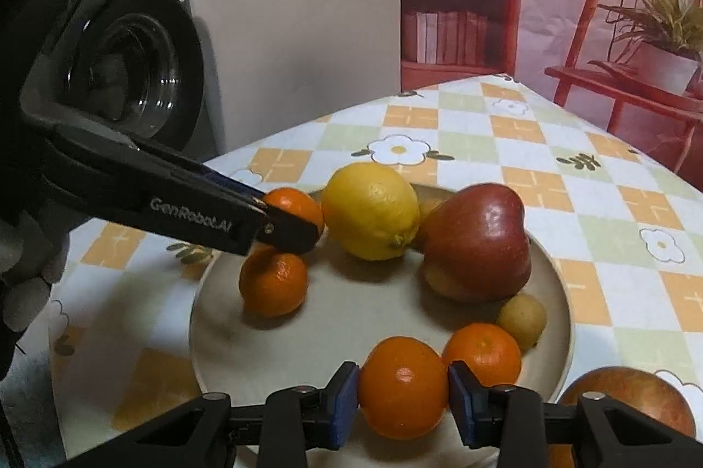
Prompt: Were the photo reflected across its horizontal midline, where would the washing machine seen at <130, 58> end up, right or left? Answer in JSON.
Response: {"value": "left"}

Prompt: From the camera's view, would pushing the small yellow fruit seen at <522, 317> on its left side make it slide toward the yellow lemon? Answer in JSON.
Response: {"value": "no"}

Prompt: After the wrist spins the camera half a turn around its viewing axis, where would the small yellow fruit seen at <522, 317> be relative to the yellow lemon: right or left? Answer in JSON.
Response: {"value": "left"}

